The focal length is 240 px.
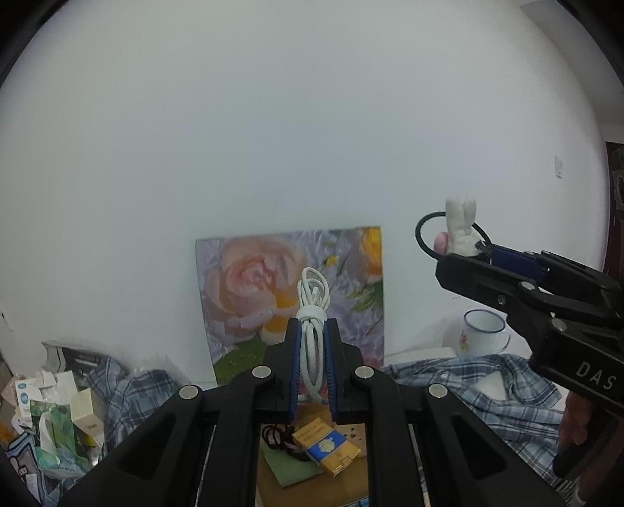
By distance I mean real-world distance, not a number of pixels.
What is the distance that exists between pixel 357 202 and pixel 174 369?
479mm

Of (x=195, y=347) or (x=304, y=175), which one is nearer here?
(x=304, y=175)

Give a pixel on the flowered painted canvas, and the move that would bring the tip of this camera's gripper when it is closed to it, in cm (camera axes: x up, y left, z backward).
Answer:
[250, 280], offset (0.6, 9.3, -23.0)

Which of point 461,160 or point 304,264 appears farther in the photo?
point 461,160

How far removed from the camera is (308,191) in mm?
373

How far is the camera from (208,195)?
13.50 inches

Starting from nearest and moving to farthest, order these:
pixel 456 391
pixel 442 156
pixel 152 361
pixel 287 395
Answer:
pixel 287 395 < pixel 456 391 < pixel 152 361 < pixel 442 156

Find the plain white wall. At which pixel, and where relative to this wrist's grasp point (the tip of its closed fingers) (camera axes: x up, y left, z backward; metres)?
(312, 135), offset (0.240, -0.003, -0.220)

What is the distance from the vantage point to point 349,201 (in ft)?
1.282

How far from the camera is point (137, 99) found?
0.868 ft

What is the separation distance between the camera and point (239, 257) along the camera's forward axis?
358mm

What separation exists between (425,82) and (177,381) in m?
0.772

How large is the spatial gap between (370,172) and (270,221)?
191mm

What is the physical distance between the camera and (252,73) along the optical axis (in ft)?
0.988

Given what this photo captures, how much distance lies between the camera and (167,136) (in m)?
0.302

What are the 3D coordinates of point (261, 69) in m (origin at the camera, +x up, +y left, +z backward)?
(0.326, 0.084, -0.301)

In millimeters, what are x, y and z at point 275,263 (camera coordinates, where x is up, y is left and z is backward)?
(-1, 53, -365)

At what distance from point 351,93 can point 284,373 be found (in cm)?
43.4

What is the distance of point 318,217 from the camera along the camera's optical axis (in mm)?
387
